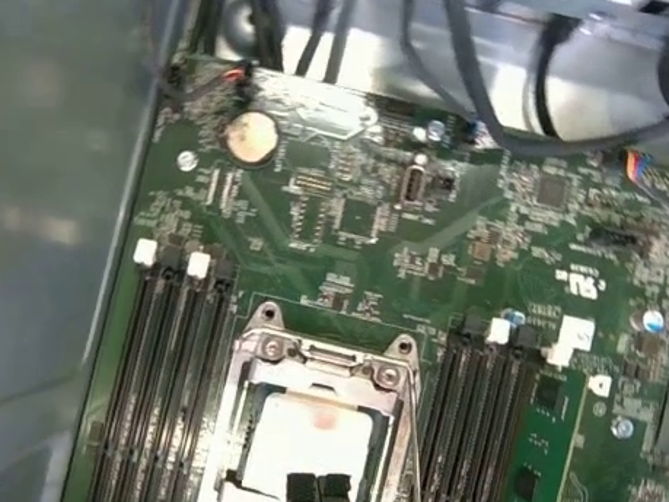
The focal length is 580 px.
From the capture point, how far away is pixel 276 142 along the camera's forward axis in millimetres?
229

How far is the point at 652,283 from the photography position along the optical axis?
0.24 m

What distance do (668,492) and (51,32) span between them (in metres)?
0.27

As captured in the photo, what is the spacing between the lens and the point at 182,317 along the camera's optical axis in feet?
0.73

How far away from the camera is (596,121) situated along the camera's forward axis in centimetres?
25.9

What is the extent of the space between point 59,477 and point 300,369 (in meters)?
0.10

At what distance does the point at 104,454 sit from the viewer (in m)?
0.22

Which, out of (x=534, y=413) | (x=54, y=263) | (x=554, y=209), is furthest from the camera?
(x=554, y=209)

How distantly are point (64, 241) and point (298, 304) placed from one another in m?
0.09

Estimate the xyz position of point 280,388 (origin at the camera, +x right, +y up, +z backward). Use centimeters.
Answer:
(-2.1, -5.4, -22.2)

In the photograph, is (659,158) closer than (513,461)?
No

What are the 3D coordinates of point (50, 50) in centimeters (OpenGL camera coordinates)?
(-7.0, 5.0, -13.9)

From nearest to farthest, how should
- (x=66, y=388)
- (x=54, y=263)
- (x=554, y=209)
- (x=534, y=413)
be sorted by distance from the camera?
(x=54, y=263), (x=66, y=388), (x=534, y=413), (x=554, y=209)

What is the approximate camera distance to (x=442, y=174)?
239mm

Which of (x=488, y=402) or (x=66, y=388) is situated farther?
(x=488, y=402)

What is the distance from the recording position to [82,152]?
0.569ft

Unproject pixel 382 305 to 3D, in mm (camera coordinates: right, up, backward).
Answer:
(19, -22, -233)

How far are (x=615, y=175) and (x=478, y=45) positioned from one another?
0.259 feet

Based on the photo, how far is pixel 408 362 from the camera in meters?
0.23

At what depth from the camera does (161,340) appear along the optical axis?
22.2 cm

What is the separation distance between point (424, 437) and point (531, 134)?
0.420ft

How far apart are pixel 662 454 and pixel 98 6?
0.26 meters

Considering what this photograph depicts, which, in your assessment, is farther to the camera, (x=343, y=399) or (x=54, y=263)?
(x=343, y=399)
